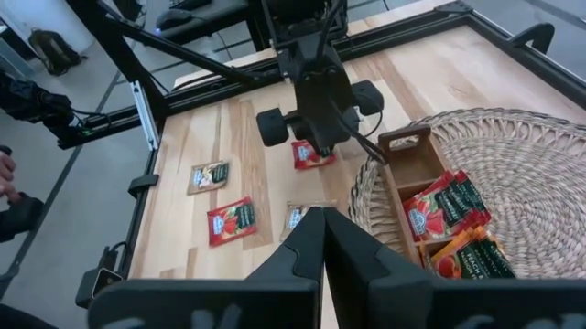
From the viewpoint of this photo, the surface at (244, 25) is 97cm away.
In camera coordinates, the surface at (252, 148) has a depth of 56cm.
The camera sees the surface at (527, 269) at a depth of 32cm.
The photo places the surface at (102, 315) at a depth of 4cm.
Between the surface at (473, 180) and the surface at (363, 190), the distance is 15cm.
